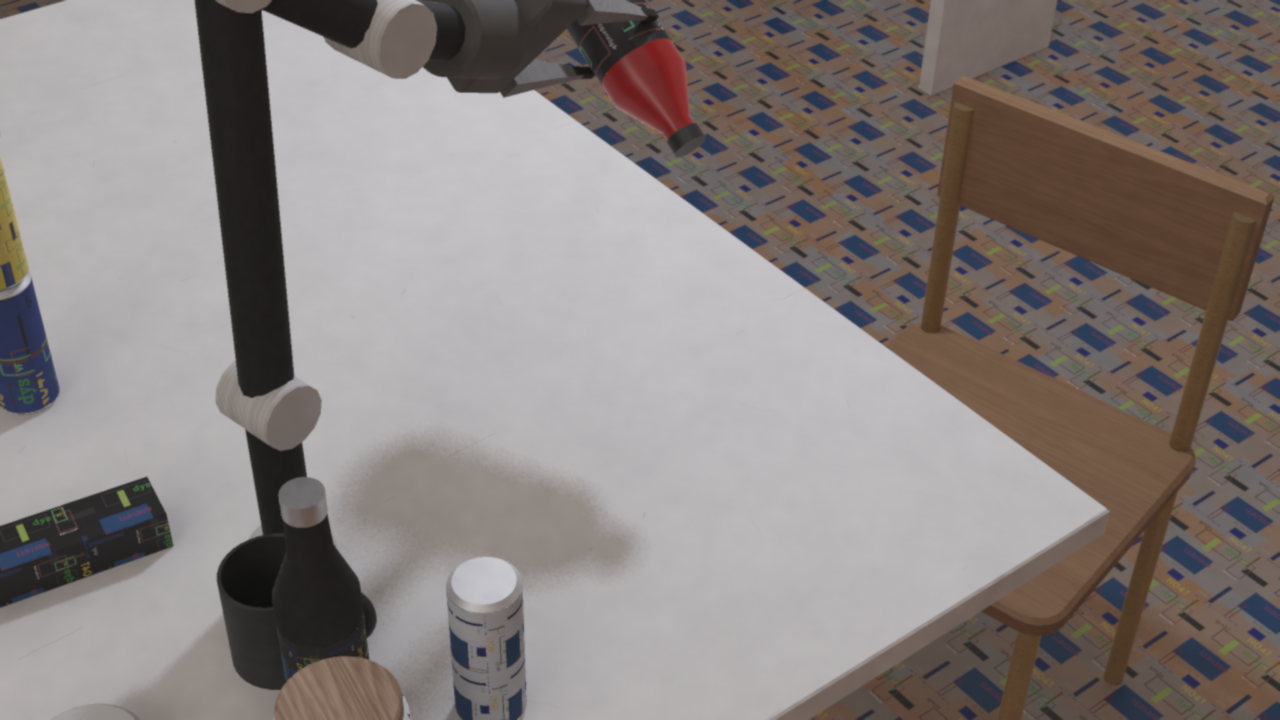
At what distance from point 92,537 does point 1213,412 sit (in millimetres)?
2186

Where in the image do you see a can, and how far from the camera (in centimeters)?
(487, 639), 120.4 centimeters

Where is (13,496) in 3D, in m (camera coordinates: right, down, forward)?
(-0.524, 0.114, 1.453)

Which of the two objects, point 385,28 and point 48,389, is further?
point 48,389

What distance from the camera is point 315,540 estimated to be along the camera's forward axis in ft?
3.74

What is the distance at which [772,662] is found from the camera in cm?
132.7

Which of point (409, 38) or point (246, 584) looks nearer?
point (409, 38)

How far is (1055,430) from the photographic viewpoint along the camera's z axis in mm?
2278

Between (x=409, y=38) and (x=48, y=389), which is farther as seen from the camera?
(x=48, y=389)

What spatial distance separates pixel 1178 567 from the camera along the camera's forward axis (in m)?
2.73

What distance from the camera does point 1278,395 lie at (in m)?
3.06

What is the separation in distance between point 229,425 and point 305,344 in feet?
0.41

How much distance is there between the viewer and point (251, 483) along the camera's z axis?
4.823 ft

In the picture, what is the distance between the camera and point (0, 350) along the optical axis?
1.48 metres

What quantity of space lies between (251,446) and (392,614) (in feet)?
0.59

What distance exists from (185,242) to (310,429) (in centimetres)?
52.9

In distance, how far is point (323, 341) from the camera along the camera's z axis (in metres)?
1.62

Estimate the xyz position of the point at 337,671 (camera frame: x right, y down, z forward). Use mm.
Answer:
(-198, 204, 1140)
